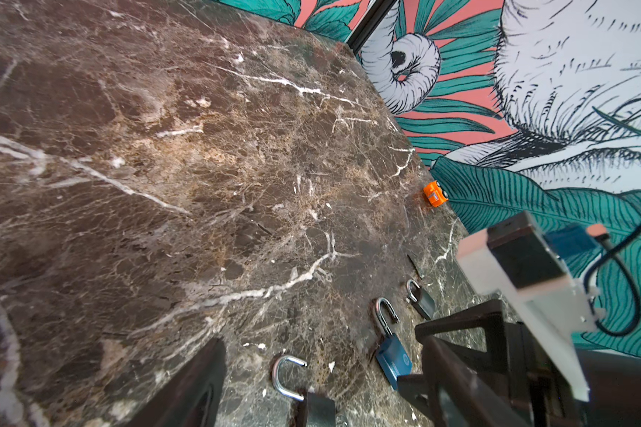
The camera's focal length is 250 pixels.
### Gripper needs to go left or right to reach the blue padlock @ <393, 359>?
Right.

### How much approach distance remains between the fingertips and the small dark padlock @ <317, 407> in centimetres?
4.5 centimeters.

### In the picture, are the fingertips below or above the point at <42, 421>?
Above.

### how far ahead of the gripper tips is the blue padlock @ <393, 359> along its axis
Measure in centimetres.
9.8 centimeters.

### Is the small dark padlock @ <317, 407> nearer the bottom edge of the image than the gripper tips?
Yes.

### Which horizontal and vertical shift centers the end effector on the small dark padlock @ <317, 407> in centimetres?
0.1 centimeters to the left, 12.5 centimeters down.

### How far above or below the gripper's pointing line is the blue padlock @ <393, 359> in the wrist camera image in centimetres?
15.3 centimeters down.

